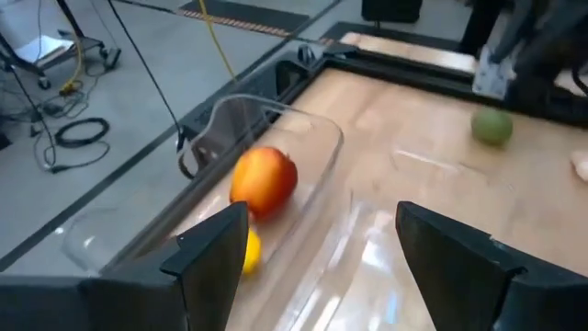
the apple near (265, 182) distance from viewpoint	33 centimetres.
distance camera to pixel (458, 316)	7 centimetres.
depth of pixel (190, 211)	39 centimetres.
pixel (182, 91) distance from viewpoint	215 centimetres.
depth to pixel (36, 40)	233 centimetres.
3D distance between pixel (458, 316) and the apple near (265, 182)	27 centimetres.
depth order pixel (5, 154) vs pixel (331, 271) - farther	Pixel (5, 154).
